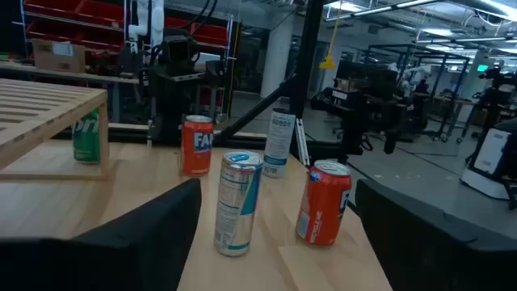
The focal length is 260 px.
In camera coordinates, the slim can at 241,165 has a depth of 31.7 centimeters.
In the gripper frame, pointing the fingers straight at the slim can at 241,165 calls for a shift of 3.4 centimeters left and 7.2 centimeters down.
